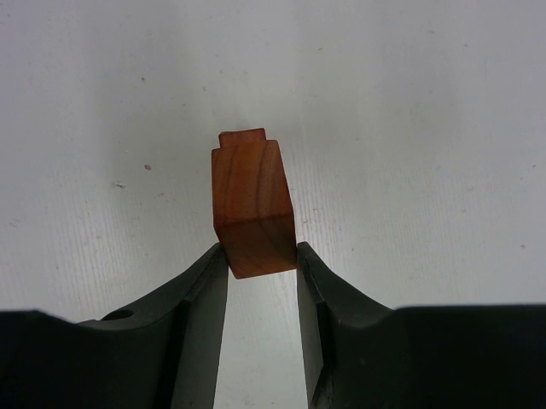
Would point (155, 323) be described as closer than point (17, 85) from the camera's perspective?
Yes

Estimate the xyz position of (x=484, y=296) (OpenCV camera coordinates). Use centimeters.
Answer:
(19.7, 8.4, 31.3)

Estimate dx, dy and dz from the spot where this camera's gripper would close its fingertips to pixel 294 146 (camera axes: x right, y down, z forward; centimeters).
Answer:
(2.2, -7.0, 13.5)

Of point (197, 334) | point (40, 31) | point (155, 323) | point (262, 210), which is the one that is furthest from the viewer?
point (40, 31)

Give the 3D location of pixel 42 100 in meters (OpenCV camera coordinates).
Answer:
(-0.183, -0.084, 0.262)

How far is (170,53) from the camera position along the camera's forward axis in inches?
10.58

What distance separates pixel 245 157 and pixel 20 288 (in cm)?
25.3

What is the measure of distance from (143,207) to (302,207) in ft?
0.434

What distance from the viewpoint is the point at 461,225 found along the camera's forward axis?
30.5cm

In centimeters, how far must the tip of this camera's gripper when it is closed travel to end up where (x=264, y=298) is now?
15.7

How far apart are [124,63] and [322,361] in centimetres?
27.5

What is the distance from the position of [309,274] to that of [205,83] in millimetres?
218

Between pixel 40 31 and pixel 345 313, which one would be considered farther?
pixel 40 31

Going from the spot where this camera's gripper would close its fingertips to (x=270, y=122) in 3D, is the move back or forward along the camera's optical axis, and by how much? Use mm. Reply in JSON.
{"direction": "forward", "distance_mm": 132}

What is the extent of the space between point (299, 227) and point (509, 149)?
205 mm

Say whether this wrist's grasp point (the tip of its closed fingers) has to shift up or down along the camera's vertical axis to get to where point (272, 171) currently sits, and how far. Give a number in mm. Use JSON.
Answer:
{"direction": "up", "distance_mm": 33}

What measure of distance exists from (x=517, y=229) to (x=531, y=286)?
58 millimetres

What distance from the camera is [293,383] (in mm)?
303

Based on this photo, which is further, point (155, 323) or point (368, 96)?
point (368, 96)

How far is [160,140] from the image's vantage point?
27.4 centimetres

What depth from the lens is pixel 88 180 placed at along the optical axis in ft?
0.889

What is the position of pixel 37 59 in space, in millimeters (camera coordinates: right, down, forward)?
(-185, -115, 260)

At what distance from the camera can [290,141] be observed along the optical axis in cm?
28.4

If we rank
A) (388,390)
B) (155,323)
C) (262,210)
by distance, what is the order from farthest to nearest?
(262,210) > (155,323) > (388,390)

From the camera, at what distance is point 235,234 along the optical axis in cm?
13.5

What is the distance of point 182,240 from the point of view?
283 millimetres

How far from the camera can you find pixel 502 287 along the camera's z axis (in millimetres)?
314
